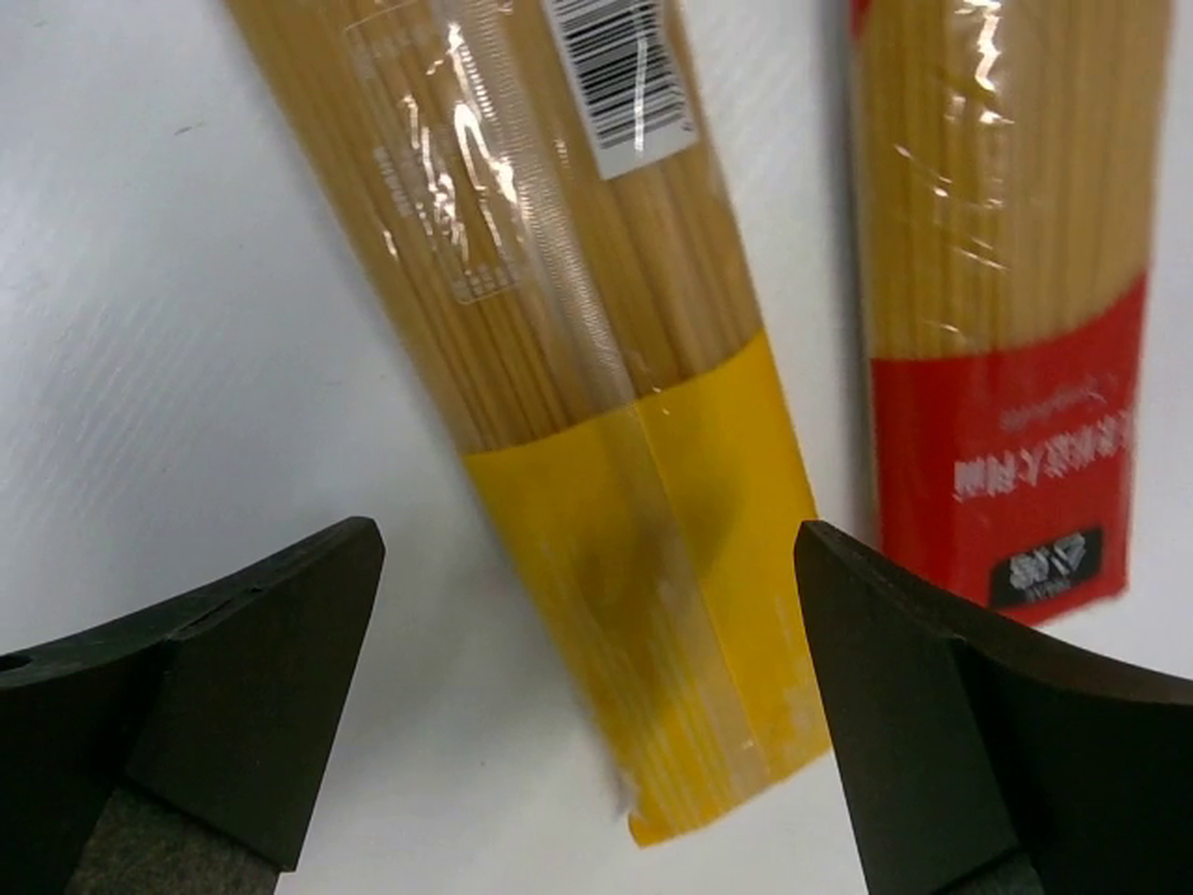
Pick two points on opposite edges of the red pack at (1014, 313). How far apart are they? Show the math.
Physical size ≈ 7.8 cm
Endpoints: (863, 313), (1145, 313)
Size in the image = 1145 - 863 = 282 px
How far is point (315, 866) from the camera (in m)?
0.222
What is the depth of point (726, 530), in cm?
18.0
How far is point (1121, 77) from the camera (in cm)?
16.8
